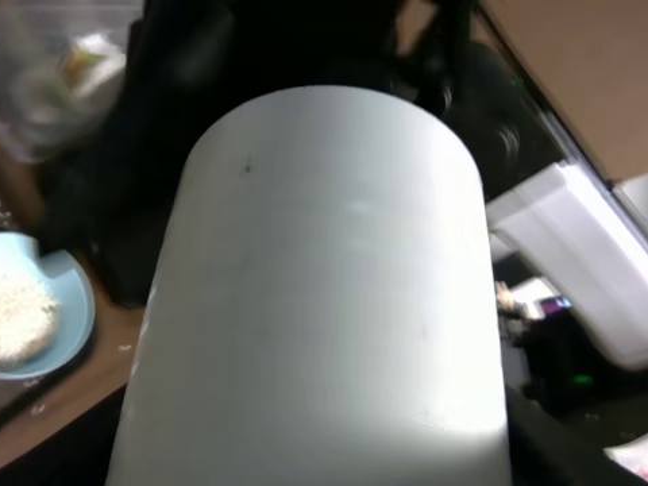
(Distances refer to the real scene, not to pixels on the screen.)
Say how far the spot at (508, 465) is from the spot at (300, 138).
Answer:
6.4 cm.
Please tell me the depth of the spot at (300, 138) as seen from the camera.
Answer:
7.4 cm.
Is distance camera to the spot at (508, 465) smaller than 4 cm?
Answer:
No.
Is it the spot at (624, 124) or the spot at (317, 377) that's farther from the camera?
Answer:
The spot at (624, 124).
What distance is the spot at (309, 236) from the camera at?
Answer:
6.7 cm.
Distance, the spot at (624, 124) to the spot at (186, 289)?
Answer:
91.2 cm.
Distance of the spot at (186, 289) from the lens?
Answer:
6.9 cm.
